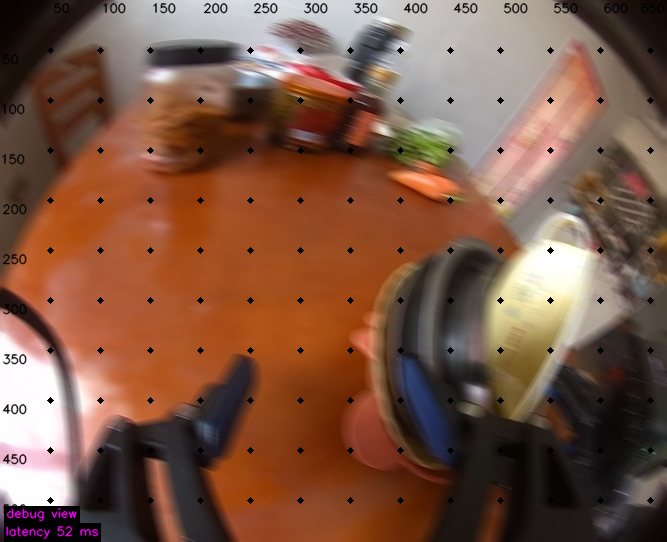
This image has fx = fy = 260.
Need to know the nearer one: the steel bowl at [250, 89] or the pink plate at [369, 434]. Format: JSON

{"estimate": "pink plate"}

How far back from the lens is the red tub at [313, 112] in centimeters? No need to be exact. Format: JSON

{"estimate_cm": 26}

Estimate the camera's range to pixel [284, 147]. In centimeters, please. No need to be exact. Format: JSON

{"estimate_cm": 30}

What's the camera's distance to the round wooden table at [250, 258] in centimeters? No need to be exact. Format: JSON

{"estimate_cm": 19}

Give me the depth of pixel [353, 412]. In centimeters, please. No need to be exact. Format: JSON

{"estimate_cm": 15}

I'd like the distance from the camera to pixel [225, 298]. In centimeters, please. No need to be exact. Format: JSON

{"estimate_cm": 16}

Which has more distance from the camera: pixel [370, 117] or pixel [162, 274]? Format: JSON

{"estimate": "pixel [370, 117]"}

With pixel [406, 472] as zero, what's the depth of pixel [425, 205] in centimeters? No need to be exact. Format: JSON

{"estimate_cm": 21}

